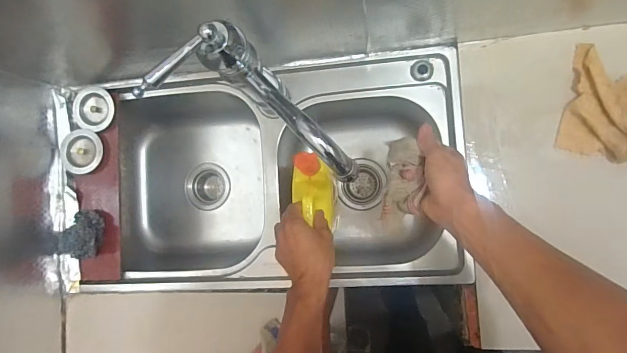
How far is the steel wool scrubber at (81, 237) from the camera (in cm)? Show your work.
Edge pixels: (80, 210), (80, 259)
Real size: about 9.3 cm
Size in pixels = 259 - 210 = 49 px
Focal length: about 380 px
Depth = focal length * real size / size in pixels = 380 * 9.3 / 49 = 72.1 cm
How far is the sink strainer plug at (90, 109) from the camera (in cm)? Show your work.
Edge pixels: (93, 86), (93, 132)
Real size: about 8.9 cm
Size in pixels = 132 - 86 = 46 px
Depth = focal length * real size / size in pixels = 380 * 8.9 / 46 = 73.5 cm
